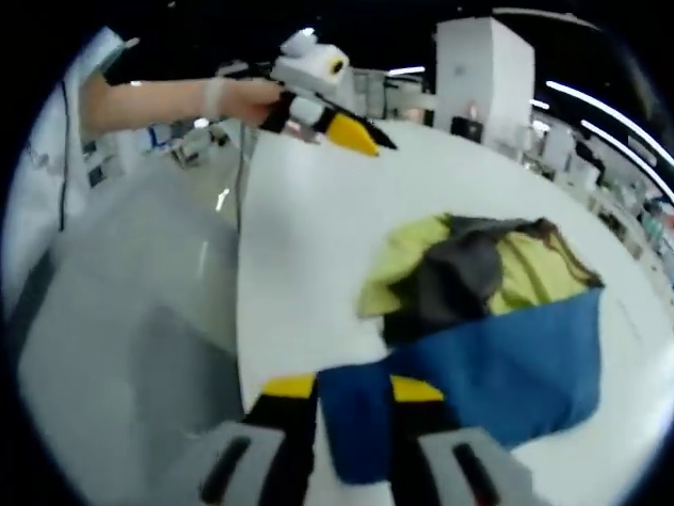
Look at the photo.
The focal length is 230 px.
Query: Of point 331,307 and point 461,209, which one is farther from the camera?
Result: point 461,209
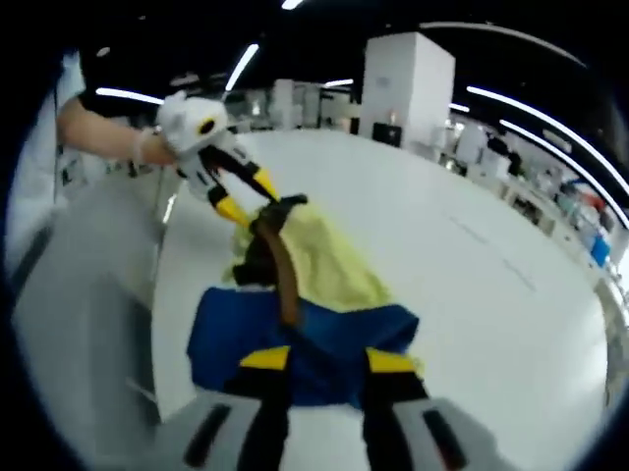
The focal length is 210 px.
Query: Of point 448,109 and point 454,153, which one is farther from the camera?
Result: point 448,109
